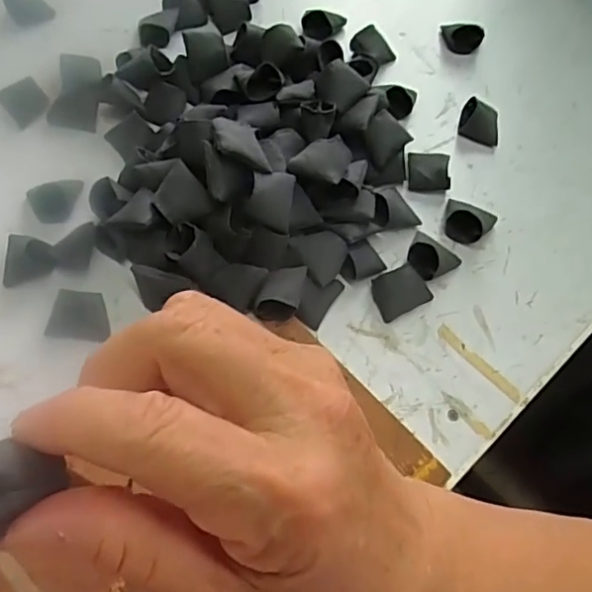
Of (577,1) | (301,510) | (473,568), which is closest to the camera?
(301,510)

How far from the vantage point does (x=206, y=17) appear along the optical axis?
570 mm

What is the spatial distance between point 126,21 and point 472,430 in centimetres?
49.6

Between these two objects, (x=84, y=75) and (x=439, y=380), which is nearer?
(x=439, y=380)

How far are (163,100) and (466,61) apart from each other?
302 millimetres

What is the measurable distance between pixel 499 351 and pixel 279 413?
0.337 m

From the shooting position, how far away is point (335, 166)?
1.367 feet

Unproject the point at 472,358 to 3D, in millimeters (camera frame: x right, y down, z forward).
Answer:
(131, 47, 423)

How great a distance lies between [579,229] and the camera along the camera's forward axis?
0.483 metres

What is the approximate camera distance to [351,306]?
0.439m

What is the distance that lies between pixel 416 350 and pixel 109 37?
0.423 m

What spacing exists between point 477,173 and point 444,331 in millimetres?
159

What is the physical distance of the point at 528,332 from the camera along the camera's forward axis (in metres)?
0.436

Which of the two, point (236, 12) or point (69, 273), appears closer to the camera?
point (69, 273)

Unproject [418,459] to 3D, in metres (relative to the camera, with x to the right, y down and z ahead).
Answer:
(0.081, 0.108, 0.377)

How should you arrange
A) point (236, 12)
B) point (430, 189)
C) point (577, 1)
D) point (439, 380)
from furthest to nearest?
point (577, 1), point (236, 12), point (430, 189), point (439, 380)

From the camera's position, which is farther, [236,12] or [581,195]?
[236,12]

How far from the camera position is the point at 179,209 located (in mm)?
407

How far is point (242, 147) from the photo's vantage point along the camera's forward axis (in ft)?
1.286

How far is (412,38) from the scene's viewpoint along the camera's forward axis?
581 millimetres

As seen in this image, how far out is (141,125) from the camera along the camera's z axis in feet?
1.586

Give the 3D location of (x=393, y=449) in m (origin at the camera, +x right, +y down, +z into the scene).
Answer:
(0.065, 0.102, 0.380)

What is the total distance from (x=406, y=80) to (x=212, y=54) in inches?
7.37
